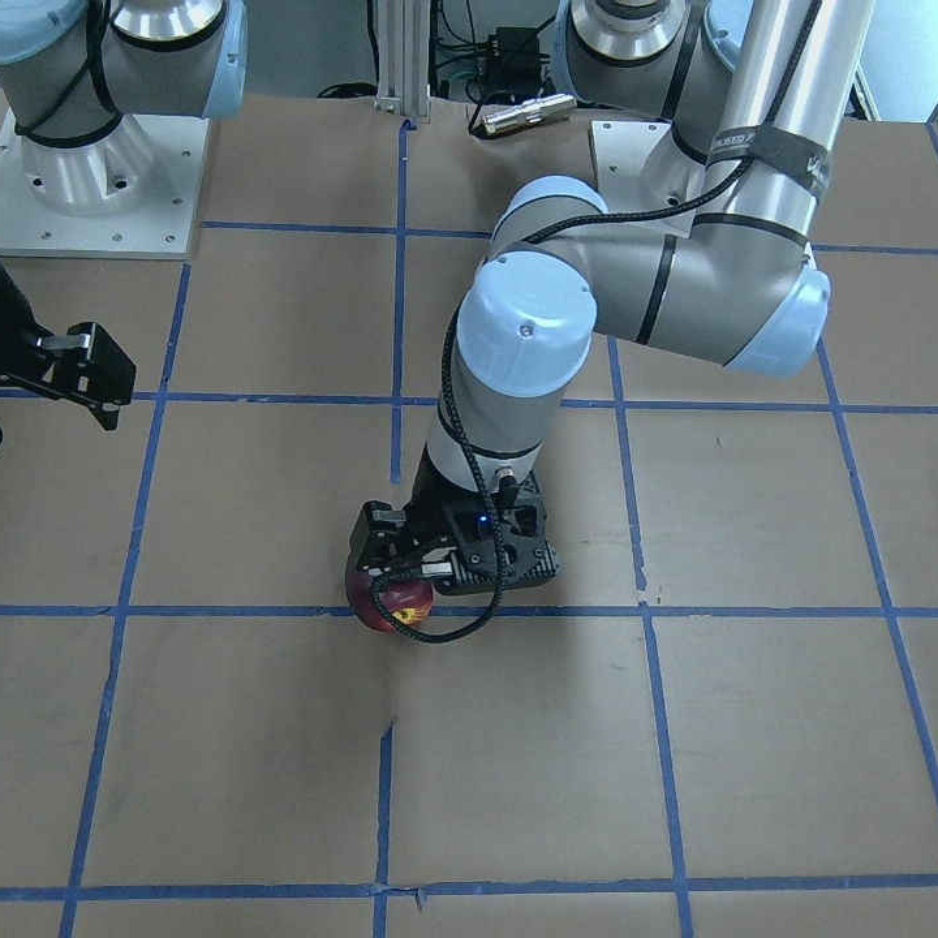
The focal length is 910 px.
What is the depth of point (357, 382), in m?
0.98
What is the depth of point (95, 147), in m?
1.00
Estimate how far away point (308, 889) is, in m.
0.73
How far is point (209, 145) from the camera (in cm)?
114.2
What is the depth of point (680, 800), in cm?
77.7
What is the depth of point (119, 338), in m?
0.99
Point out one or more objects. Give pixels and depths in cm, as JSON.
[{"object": "dark red apple", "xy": [405, 602], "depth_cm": 79.5}, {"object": "silver connector plug", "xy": [533, 110], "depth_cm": 118.3}, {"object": "aluminium frame post", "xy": [403, 25], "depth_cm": 108.8}]
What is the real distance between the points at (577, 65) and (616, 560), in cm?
52.8
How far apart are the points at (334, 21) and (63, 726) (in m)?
2.08
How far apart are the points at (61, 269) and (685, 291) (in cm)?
77.0
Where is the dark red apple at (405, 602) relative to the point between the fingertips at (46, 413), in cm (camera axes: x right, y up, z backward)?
24.0, -15.4, -16.1
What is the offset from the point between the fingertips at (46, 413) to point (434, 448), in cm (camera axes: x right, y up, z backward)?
27.2, -2.5, 2.9
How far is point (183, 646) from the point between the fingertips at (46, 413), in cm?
28.0
